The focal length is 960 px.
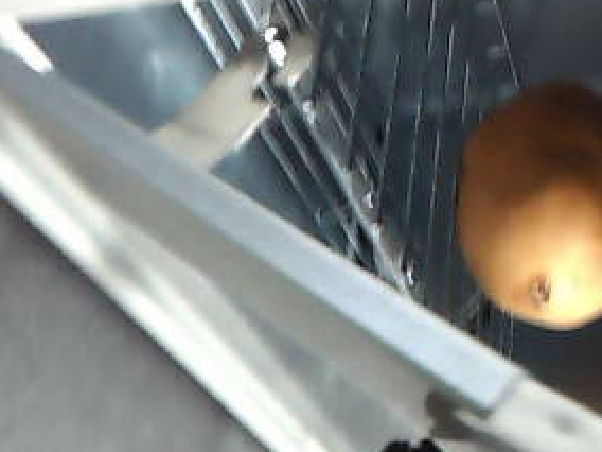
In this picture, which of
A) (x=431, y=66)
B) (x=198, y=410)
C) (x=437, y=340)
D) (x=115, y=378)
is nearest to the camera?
(x=437, y=340)

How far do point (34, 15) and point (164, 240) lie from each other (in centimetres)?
5.2

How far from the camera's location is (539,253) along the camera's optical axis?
0.262 metres

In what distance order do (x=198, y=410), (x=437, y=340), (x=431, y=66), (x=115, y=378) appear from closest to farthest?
(x=437, y=340)
(x=115, y=378)
(x=198, y=410)
(x=431, y=66)

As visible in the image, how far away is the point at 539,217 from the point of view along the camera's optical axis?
26.1cm

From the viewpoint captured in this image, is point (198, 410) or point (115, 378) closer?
point (115, 378)

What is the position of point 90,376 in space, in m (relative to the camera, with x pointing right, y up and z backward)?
(-0.065, -0.047, -0.306)

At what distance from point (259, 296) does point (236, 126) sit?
11.9cm

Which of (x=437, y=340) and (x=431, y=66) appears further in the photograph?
(x=431, y=66)

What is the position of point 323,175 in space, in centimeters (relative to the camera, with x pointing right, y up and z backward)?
(0.9, 2.1, -39.4)

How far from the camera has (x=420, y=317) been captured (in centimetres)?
13.1

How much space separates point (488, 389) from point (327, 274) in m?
0.030

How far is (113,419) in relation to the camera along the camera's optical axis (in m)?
0.315

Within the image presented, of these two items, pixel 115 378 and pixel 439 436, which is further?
pixel 115 378

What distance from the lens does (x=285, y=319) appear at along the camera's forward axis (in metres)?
0.147

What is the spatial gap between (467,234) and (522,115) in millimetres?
39

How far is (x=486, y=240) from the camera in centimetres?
27.2

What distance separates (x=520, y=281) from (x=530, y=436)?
15.5 cm

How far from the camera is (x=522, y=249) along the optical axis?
263 mm

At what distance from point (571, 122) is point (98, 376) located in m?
0.165

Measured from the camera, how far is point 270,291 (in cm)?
14.5

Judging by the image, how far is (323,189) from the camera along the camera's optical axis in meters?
0.389

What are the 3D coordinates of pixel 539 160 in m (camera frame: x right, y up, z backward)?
(0.067, 0.019, -0.267)
